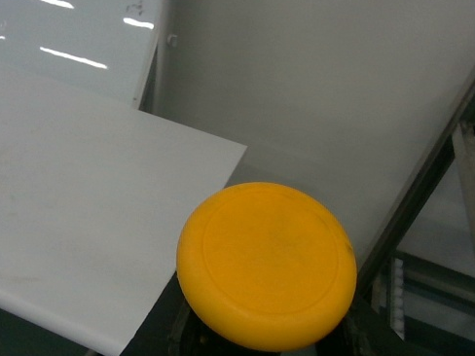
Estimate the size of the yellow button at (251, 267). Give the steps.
Actual size: about 3.5 cm
Edge pixels: (177, 267), (355, 267)
Size in pixels = 355 - 177 = 178 px
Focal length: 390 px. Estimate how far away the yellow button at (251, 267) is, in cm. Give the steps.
Distance from the camera = focal length * actual size / size in pixels = 390 * 3.5 / 178 = 7.7 cm
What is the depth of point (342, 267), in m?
0.07
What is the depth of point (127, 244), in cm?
51.1
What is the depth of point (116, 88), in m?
0.84
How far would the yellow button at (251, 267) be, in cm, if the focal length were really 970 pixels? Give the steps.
Distance from the camera = focal length * actual size / size in pixels = 970 * 3.5 / 178 = 19.1 cm
